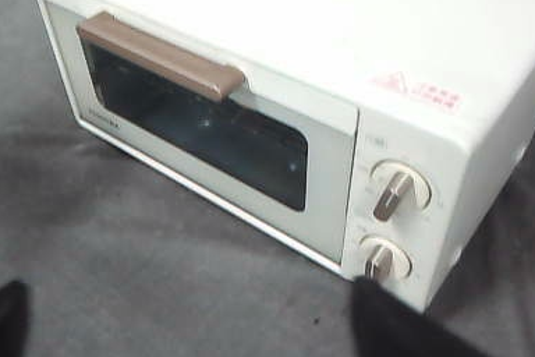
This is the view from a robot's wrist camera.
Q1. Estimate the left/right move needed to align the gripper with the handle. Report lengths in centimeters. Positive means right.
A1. 0.9

